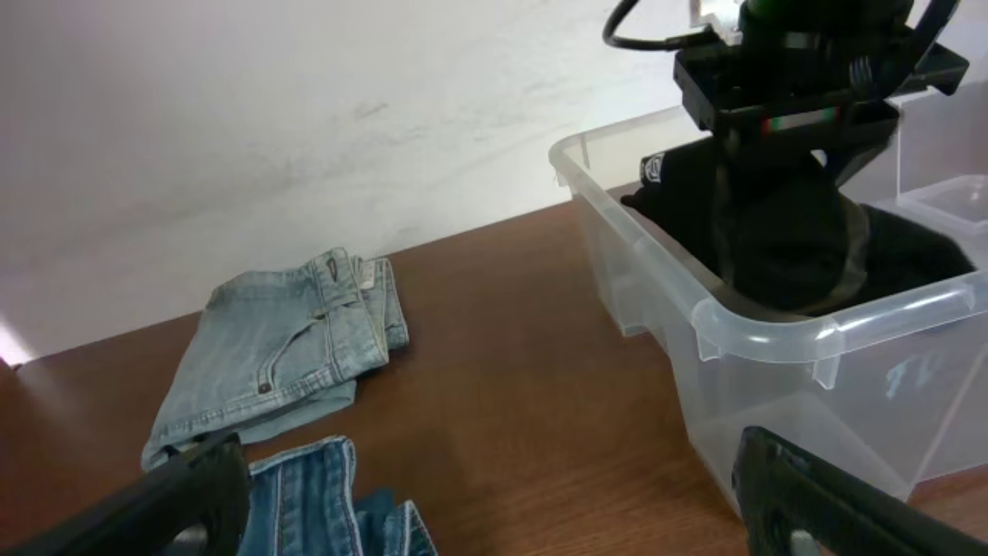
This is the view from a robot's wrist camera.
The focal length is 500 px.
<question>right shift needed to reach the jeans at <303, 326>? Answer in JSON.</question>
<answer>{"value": false}</answer>
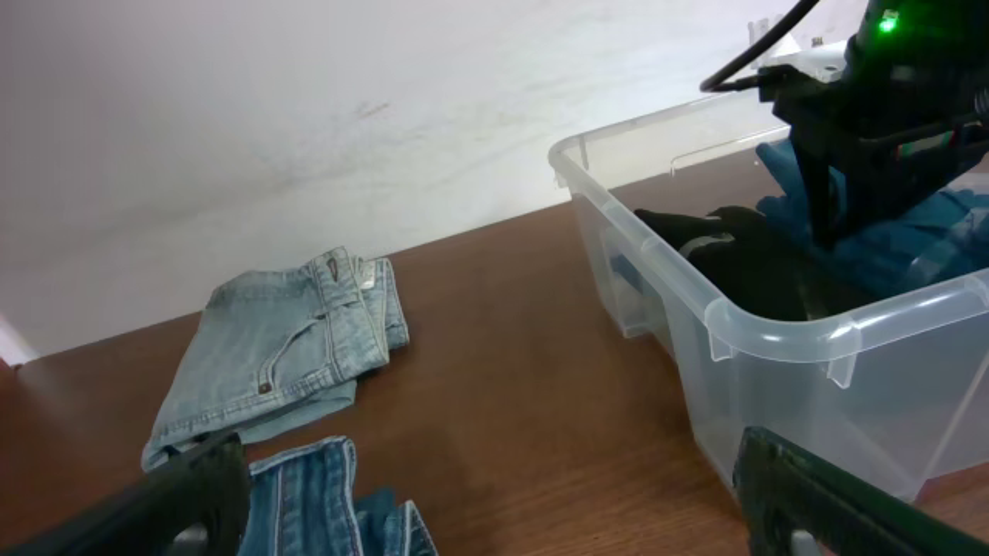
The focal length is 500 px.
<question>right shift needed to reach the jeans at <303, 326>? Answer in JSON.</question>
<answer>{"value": false}</answer>
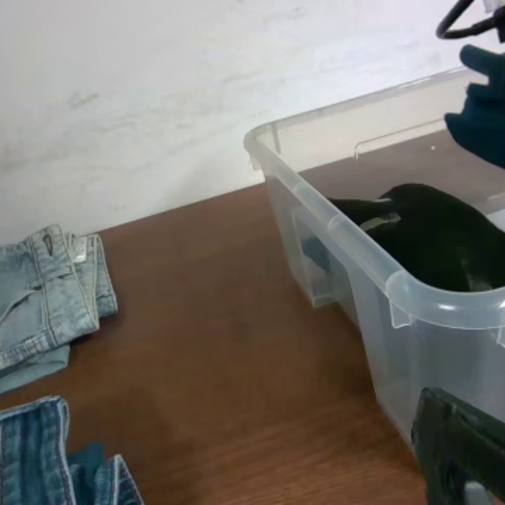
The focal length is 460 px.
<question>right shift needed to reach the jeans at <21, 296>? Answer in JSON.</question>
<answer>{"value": false}</answer>
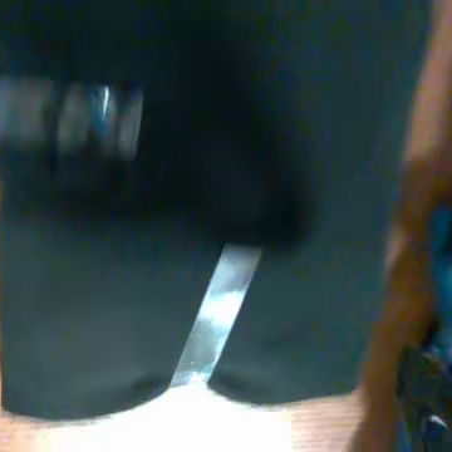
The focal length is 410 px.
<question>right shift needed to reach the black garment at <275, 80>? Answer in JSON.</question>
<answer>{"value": true}</answer>
